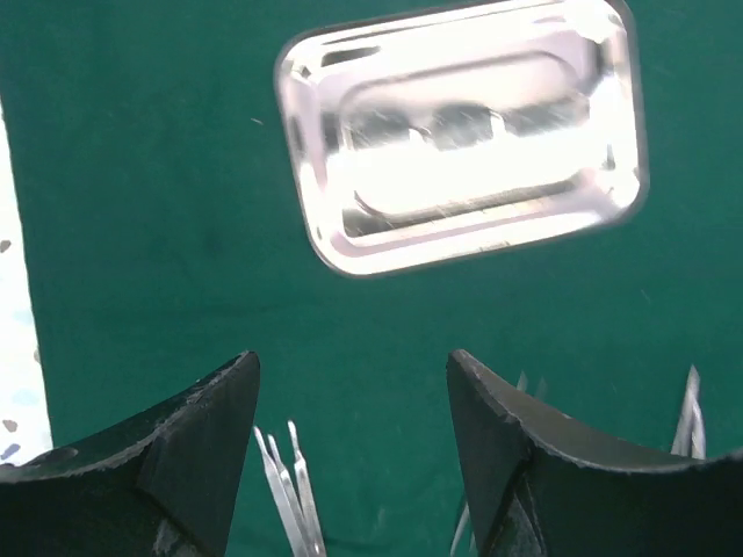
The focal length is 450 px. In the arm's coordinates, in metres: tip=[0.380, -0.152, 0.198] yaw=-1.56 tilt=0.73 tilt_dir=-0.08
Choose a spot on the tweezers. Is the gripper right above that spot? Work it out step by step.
Tweezers: at (297, 511)
Spot straight below the gripper: (345, 286)
Error right in the image ≈ -0.038 m
Error up in the image ≈ -0.174 m
Image right, in the arm's axes = (cos(yaw), sin(yaw)) = (cos(-1.56), sin(-1.56)) = (0.011, -1.000)
Image up, in the arm's axes = (-sin(yaw), cos(yaw)) = (1.000, 0.011)
Move = error right · image right + error up · image up = -0.038 · (0.011, -1.000) + (-0.174) · (1.000, 0.011) = (-0.174, 0.036) m
Target = tip + move = (0.380, -0.152) + (-0.174, 0.036) = (0.206, -0.116) m
Distance to move = √((-0.174)² + 0.036²) = 0.178 m
Lined up (within 0.02 m)? 0.178 ≥ 0.02, so no
